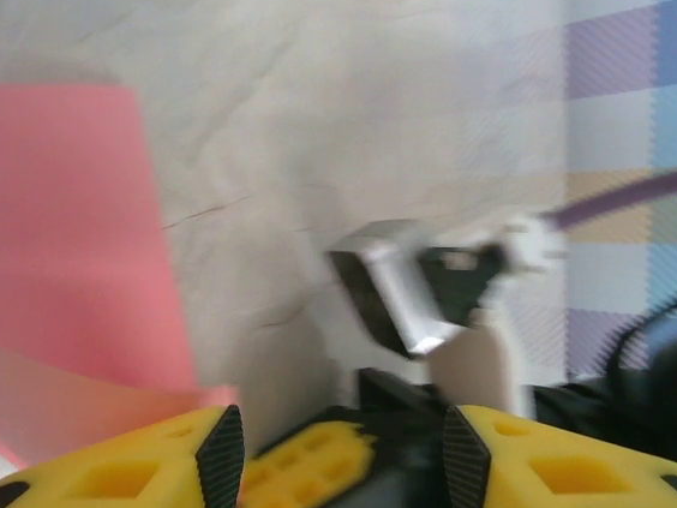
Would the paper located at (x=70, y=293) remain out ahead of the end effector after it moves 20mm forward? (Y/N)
Y.
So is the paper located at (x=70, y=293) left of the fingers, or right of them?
left
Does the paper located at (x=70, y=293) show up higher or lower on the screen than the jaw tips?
Higher.
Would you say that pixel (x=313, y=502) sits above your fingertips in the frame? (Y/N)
N.
